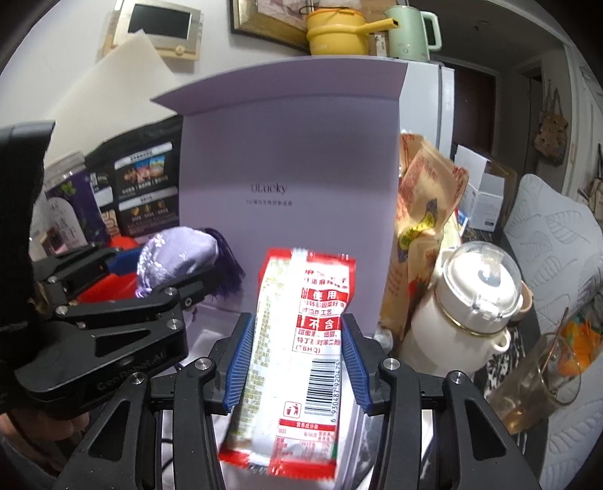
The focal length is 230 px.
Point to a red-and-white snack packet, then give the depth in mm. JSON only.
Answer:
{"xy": [302, 339], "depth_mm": 108}

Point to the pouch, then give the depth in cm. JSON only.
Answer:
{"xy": [173, 256], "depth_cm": 13.3}

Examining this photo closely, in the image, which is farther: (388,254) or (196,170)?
(196,170)

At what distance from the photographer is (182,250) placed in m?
0.137

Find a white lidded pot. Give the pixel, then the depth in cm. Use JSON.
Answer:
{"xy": [479, 302], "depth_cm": 12.4}

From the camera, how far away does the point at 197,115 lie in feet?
0.652

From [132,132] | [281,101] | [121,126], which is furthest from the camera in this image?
[121,126]

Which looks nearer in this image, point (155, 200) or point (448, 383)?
point (448, 383)

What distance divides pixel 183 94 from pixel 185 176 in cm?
9.2

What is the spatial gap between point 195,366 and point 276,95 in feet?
0.695

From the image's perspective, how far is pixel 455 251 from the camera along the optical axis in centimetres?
16.7

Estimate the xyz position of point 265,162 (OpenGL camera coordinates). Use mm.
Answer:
(-28, 86, -196)

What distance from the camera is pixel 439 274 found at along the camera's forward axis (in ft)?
0.543

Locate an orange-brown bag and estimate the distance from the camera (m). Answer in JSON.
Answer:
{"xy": [426, 211], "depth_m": 0.166}

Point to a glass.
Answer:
(539, 373)

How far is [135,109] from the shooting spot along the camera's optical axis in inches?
11.05

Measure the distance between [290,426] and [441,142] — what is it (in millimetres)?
847

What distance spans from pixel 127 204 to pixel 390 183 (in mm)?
289

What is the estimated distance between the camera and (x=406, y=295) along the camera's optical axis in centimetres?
19.8

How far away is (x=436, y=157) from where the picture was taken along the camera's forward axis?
152mm

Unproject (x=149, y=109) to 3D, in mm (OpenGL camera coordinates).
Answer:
(-276, 279, -305)

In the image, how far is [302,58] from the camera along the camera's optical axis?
11.8cm
